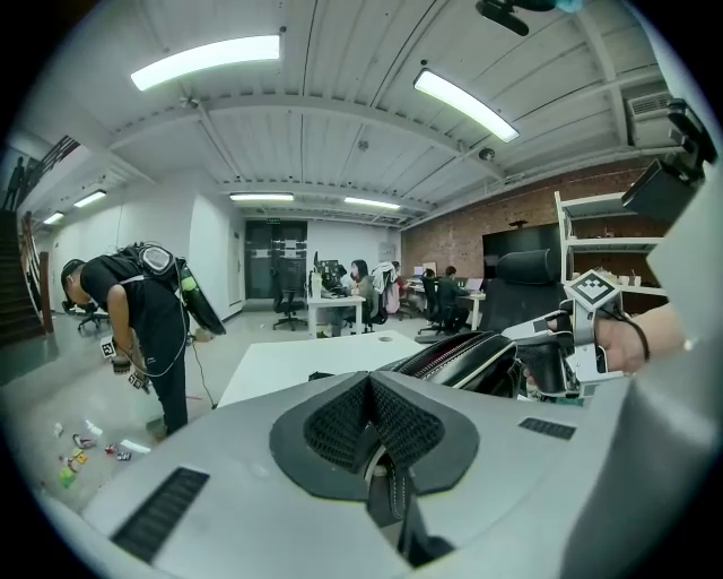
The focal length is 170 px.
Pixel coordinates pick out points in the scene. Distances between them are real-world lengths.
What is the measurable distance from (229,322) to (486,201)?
5.554 metres

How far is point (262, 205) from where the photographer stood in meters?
3.465

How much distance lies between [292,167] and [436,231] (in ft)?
11.297

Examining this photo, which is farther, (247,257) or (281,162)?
(247,257)

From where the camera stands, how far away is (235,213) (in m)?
3.379

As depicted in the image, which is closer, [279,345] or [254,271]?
[279,345]

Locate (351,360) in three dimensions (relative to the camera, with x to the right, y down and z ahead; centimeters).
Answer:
(-4.0, 21.7, 49.4)

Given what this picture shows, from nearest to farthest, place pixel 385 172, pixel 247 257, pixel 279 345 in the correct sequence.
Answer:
pixel 279 345 < pixel 385 172 < pixel 247 257

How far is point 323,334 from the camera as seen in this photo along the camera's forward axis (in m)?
2.180

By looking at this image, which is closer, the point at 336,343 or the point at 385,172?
the point at 336,343

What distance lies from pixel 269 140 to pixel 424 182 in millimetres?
2690

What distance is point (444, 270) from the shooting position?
376.8 cm

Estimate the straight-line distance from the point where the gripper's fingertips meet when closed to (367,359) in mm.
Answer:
426

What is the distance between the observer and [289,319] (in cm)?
305.7

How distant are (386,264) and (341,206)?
2567 mm

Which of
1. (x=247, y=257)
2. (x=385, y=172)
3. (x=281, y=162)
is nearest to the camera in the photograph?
(x=281, y=162)

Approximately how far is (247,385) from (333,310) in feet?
6.263

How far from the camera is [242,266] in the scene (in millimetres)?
3934

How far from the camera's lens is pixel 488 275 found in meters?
2.339

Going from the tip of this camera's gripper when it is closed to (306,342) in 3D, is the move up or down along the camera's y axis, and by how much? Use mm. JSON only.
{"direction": "down", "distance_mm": 147}

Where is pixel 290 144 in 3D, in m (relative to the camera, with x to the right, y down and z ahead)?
(-1.043, -2.034, 1.861)

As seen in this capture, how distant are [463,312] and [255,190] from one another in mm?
4398

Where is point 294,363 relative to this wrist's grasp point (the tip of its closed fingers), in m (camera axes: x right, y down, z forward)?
(-0.213, 0.163, 0.340)

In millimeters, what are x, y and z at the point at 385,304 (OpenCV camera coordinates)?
(278, 216, 2277)

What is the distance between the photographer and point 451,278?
266.4 cm

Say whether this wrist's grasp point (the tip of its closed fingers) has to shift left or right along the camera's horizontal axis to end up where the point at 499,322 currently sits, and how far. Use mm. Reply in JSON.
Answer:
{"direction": "right", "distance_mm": 691}

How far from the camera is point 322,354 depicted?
523mm
